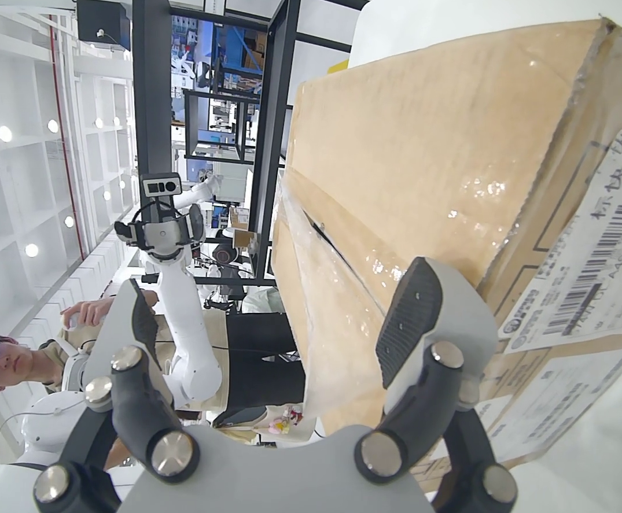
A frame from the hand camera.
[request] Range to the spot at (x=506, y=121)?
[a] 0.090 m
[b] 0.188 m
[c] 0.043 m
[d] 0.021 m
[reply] [a]
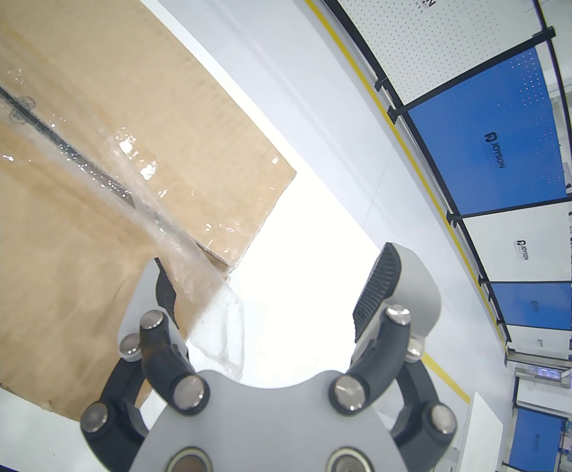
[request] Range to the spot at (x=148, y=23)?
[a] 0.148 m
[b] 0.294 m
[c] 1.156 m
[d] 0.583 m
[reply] [a]
